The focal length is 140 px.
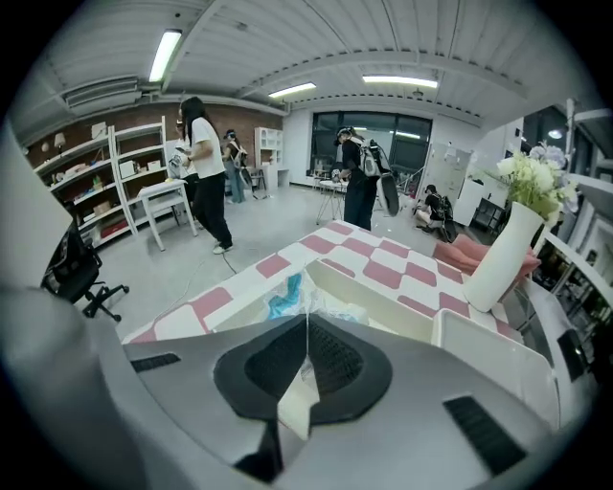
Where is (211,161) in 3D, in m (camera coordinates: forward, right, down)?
(1.014, -0.841, -0.713)

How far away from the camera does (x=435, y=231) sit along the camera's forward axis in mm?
2570

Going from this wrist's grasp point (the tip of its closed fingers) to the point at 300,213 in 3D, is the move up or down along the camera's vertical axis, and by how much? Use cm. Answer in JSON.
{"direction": "up", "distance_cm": 63.3}

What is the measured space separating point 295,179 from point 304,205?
2.461m

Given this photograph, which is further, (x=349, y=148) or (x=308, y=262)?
(x=349, y=148)

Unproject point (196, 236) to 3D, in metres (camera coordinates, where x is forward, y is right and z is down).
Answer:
(1.869, -1.685, -0.097)

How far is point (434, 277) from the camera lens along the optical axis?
299mm

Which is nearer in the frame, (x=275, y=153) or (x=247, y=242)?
(x=247, y=242)

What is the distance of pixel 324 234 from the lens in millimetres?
437

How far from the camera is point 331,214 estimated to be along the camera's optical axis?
2839 mm

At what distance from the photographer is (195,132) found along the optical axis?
31.19 inches

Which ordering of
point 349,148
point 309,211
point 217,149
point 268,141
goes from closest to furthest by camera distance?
point 217,149 < point 349,148 < point 309,211 < point 268,141

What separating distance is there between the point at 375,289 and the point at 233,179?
11.478 ft

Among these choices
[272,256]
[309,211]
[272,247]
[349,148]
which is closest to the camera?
[272,256]

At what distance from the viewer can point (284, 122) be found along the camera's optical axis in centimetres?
439.9

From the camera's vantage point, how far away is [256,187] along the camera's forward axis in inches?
180.08

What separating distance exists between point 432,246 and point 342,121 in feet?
14.572

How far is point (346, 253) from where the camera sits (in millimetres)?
367

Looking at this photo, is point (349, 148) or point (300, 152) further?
point (300, 152)

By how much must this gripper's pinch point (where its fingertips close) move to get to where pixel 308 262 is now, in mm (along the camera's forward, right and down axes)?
(119, 8, -22)

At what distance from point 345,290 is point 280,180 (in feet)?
18.335

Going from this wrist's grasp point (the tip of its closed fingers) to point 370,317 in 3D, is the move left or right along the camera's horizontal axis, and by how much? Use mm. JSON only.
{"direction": "right", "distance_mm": 101}

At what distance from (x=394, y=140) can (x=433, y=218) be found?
253.8 centimetres

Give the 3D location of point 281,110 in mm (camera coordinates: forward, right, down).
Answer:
(3786, -906, -4465)

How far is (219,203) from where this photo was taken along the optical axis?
4.268 feet

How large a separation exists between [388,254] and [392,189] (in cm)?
135.2

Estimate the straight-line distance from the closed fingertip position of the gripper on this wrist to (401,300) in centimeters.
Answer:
24.4
